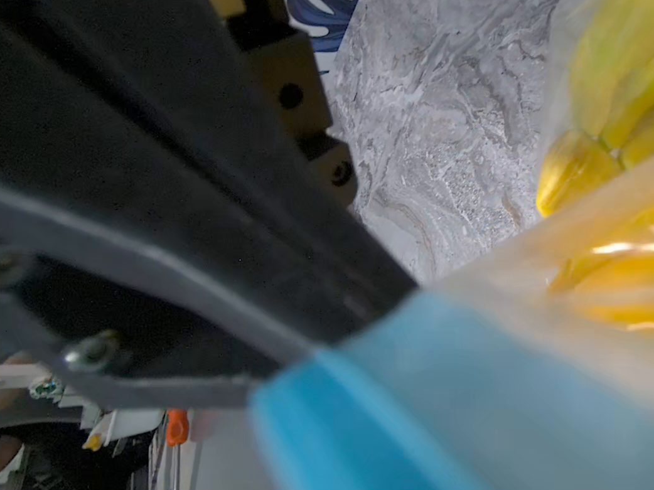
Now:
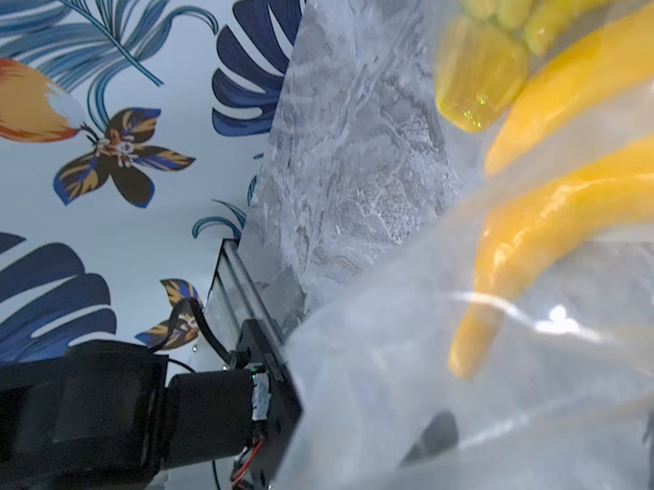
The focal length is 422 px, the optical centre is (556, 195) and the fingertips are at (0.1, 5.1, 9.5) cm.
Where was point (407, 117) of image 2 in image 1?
[484, 104]
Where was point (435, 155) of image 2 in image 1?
[507, 151]
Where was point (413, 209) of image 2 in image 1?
[480, 192]
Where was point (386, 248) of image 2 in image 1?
[451, 217]
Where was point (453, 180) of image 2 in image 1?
[521, 181]
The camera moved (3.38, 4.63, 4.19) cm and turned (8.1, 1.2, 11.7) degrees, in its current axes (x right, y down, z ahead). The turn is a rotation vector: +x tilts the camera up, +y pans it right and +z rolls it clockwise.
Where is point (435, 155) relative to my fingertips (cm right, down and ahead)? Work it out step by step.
Same point in image 1: (507, 151)
Lens distortion: small
With the camera's turn undone = (507, 151) rotated by (-8.1, -1.2, -11.7) degrees = (496, 222)
Shift in y = 222 - 155 = 67 px
Pixels from centre = 222 - 195 = 27 px
Depth = (focal length · move down - pixels from centre · move ahead) / shift = (422 · 4.63 - 27 · 4.19) / 67 = (1953.86 - 113.13) / 67 = 1840.73 / 67 = 27.5 cm
Right of the camera = (x - centre x) · depth / focal length = (435 - 556) · 27.5 / 422 = -7.9 cm
Down from the camera = (y - centre y) · depth / focal length = (155 - 195) · 27.5 / 422 = -2.6 cm
Offset = (right, down, depth) - fingertips = (-7.9, -2.6, 27.5) - (0.1, 5.1, 9.5) = (-8.0, -7.7, 18.0) cm
Between the fingers? no
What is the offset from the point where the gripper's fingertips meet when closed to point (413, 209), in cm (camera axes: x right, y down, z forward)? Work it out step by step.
Same point in image 1: (480, 192)
Lens distortion: small
With the camera's turn undone = (480, 192) rotated by (-8.1, -1.2, -11.7) degrees = (477, 268)
Shift in x = 477 - 413 = 64 px
Pixels from centre = 477 - 556 = -79 px
Depth = (focal length · move right - pixels from centre · move ahead) / shift = (422 · 3.38 - (-79) · 4.19) / 64 = (1426.36 - (-331.01)) / 64 = 1757.37 / 64 = 27.5 cm
Right of the camera = (x - centre x) · depth / focal length = (413 - 556) · 27.5 / 422 = -9.3 cm
Down from the camera = (y - centre y) · depth / focal length = (209 - 195) · 27.5 / 422 = 0.9 cm
Offset = (right, down, depth) - fingertips = (-9.3, 0.9, 27.5) - (0.1, 5.1, 9.5) = (-9.4, -4.2, 18.0) cm
Between the fingers? no
